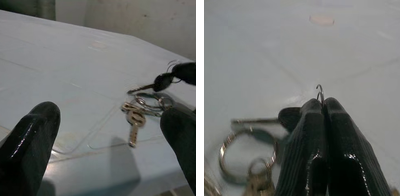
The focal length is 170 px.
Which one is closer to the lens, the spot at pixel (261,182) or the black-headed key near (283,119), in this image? spot at pixel (261,182)
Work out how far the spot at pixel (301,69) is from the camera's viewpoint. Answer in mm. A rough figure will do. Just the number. 205
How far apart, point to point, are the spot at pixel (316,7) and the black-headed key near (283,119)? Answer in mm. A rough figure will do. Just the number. 335
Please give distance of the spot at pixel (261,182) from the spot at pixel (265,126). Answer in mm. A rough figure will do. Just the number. 44
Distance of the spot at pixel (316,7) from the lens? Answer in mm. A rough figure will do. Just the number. 382
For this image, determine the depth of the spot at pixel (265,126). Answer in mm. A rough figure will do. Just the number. 138
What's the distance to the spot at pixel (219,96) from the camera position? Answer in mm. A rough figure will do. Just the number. 160
